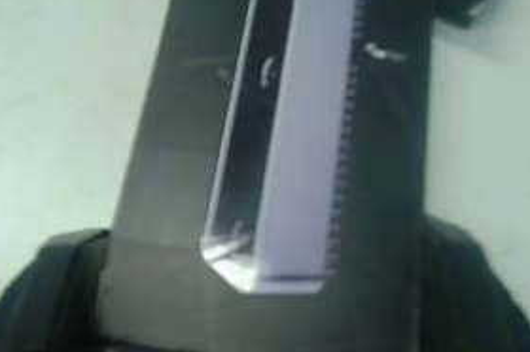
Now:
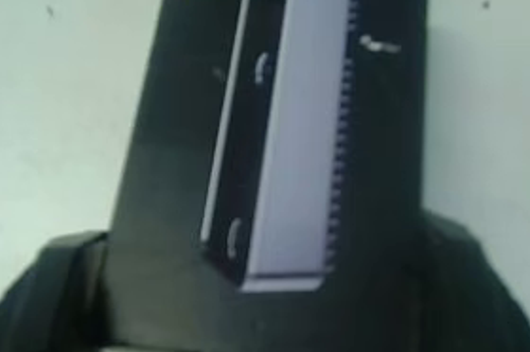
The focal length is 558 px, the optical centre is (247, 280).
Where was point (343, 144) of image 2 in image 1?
moved
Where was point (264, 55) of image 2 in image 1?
moved
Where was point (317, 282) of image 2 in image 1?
moved
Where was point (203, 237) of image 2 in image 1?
moved
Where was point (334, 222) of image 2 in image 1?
moved
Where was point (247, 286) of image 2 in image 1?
moved
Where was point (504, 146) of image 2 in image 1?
out of view
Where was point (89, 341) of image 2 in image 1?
on the gripper
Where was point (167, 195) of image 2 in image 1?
moved
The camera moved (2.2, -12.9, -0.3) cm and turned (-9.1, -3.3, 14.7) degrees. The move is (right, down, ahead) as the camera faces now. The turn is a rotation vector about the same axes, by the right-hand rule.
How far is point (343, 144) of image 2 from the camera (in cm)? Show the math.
Same point in image 1: it moved, so can't triangulate
Depth ≈ 10.1 cm
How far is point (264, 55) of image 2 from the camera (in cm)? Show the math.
Same point in image 1: it moved, so can't triangulate
Depth ≈ 10.6 cm
